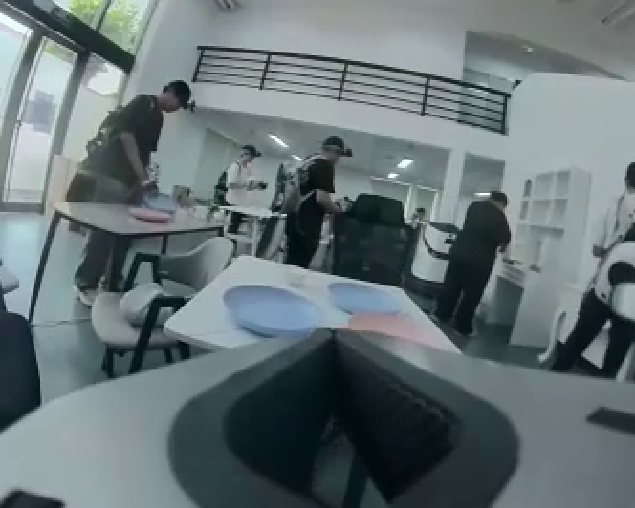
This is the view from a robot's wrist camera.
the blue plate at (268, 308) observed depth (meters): 0.8
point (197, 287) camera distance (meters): 1.3
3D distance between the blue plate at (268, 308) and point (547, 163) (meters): 3.8
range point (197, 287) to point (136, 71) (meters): 4.5
